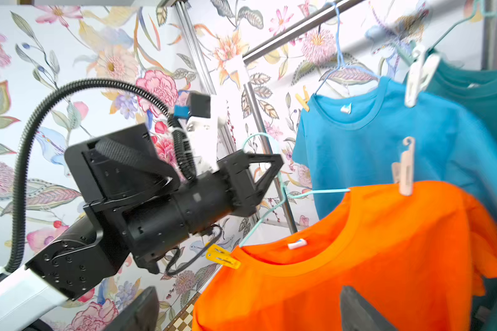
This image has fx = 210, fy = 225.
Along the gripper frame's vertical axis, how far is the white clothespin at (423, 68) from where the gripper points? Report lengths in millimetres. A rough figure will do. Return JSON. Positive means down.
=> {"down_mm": -88}
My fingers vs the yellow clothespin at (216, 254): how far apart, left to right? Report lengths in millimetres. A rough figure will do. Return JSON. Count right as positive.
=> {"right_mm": -45}
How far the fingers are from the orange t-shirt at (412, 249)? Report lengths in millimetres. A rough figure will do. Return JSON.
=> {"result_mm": 240}
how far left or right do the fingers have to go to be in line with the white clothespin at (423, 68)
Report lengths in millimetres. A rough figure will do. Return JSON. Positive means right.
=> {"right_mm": 205}
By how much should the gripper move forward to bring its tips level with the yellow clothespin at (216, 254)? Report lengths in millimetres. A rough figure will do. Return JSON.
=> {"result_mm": 151}
